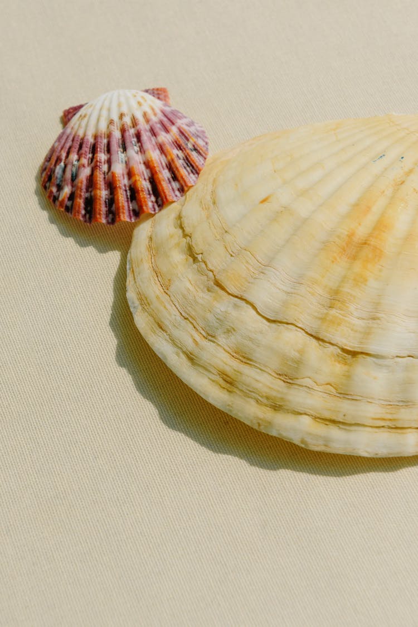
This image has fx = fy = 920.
What's the actual width across the seashell @ <124, 157> (millimeters)? Leave out the unit. -> 41
Can you tell how far the seashell @ <124, 157> is from the camera (millimeters)? Leave out the unit. -> 220
